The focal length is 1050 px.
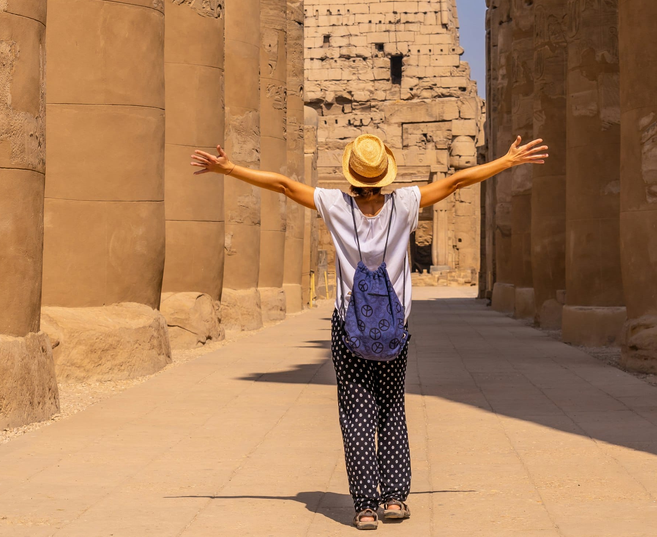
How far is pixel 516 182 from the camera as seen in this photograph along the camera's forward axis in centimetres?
2010

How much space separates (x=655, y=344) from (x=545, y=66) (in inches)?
330

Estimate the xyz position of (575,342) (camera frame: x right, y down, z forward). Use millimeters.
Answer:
(3367, 1013, 14292)

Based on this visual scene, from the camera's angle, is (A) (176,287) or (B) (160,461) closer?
(B) (160,461)

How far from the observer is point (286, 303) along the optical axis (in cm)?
2313

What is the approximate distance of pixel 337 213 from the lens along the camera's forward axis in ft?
15.4

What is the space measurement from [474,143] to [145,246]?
35.2 metres

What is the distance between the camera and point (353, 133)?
158 feet

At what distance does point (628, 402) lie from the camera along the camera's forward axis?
27.8 ft

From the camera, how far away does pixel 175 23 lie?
45.6 ft

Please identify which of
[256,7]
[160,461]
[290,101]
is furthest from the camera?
[290,101]

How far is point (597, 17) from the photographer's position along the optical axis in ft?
46.5

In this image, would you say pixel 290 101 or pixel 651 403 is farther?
pixel 290 101

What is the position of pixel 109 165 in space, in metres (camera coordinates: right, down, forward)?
(-2.17, -1.02, 10.39)

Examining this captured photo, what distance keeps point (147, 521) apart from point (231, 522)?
371 millimetres

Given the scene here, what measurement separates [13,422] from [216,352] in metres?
6.29

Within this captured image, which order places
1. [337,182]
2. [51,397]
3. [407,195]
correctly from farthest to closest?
[337,182] > [51,397] > [407,195]

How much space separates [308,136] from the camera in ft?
94.7

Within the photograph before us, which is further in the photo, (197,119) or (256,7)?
(256,7)

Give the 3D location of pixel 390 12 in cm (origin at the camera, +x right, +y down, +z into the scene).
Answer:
(294, -1209, 4940)

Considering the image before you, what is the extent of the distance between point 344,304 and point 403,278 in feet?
1.01

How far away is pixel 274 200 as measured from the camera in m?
20.9

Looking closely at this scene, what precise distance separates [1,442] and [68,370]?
122 inches
